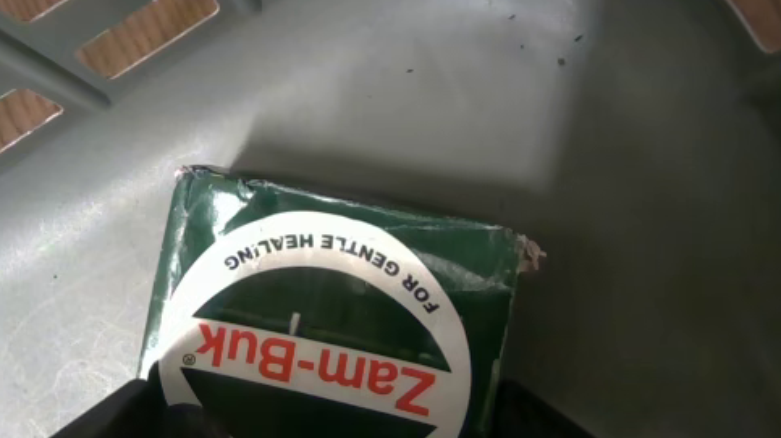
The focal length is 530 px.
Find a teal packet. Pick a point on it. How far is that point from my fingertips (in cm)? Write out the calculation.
Where the fingertips would meet: at (311, 411), depth ≈ 9.5 cm
Teal packet: at (325, 330), depth ≈ 8.6 cm
Forward = object depth - fingertip depth = 8.6 - 9.5 = -0.9 cm
Right of the fingertips ≈ 0.2 cm
Down from the fingertips ≈ -1.7 cm
Distance = sqrt(forward^2 + right^2 + down^2) = sqrt((-0.9)^2 + 0.2^2 + (-1.7)^2) = 1.9 cm
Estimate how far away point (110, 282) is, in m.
0.120
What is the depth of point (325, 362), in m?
0.085
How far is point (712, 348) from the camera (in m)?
0.102
